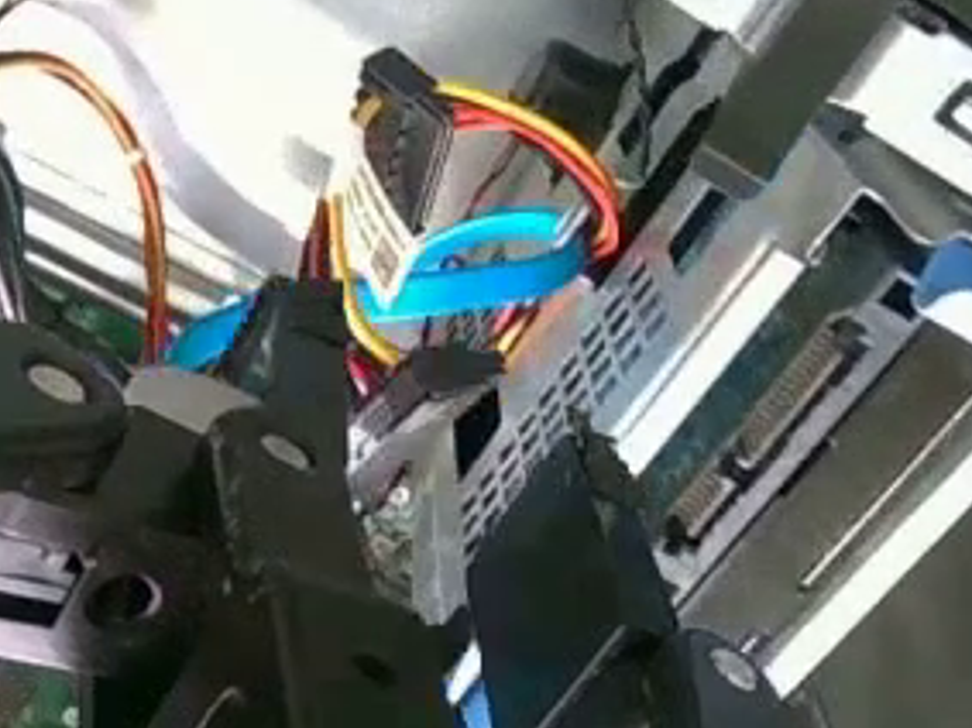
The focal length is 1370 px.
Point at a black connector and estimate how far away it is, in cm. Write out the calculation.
Location: (407, 139)
Endpoints: (402, 55), (416, 229)
Apparent span = sqrt((416 - 402)**2 + (229 - 55)**2) = 175 px
Real span ~ 2.5 cm
Depth = focal length * real span / apparent span = 1370 * 2.5 / 175 = 19.6 cm
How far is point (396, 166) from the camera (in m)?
0.196
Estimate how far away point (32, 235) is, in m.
0.329
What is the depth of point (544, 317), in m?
0.258
